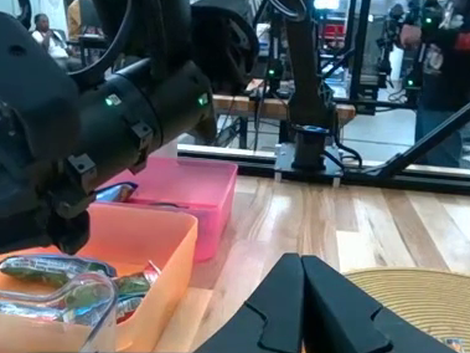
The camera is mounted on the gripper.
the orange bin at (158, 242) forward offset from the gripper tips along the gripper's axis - 0.298 m
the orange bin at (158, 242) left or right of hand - Left
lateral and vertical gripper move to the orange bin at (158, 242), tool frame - Left 0.132 m, down 0.130 m
